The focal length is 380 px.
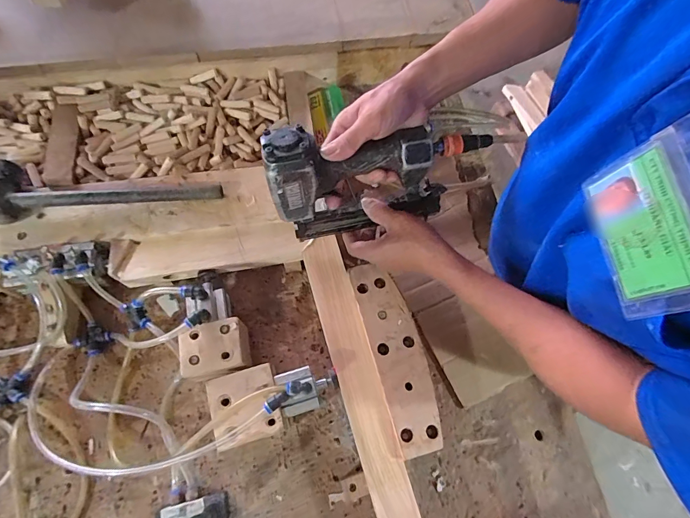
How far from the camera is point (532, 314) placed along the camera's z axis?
383mm

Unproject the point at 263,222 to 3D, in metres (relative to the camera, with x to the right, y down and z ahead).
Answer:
(-0.122, -0.055, 0.563)

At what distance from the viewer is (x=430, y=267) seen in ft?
1.46

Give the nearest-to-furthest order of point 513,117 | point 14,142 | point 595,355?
point 595,355 → point 14,142 → point 513,117

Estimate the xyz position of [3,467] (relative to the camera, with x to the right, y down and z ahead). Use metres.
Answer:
(-0.428, 0.261, 0.461)

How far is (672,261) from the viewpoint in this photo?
223mm

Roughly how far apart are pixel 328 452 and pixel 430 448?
135 millimetres

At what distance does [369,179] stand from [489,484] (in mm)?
419

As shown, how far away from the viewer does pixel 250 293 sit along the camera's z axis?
1.885ft

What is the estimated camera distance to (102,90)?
610 mm

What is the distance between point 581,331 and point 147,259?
21.12 inches

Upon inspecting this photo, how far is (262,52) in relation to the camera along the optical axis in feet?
2.02

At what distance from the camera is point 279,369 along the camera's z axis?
53.1cm

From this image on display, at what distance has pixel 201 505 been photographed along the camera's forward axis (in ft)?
1.45

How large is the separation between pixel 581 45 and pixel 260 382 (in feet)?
1.50

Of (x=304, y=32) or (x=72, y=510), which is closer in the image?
(x=72, y=510)

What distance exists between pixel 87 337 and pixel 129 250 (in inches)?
5.26

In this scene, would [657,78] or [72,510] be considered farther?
[72,510]

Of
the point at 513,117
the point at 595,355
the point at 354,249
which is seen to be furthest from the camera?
the point at 513,117

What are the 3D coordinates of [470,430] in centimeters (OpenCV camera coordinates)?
(16.9, 23.3, 51.4)

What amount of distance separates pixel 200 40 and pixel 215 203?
0.888 feet

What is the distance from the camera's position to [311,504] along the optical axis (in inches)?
18.43

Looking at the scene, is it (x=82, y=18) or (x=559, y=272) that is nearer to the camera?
(x=559, y=272)
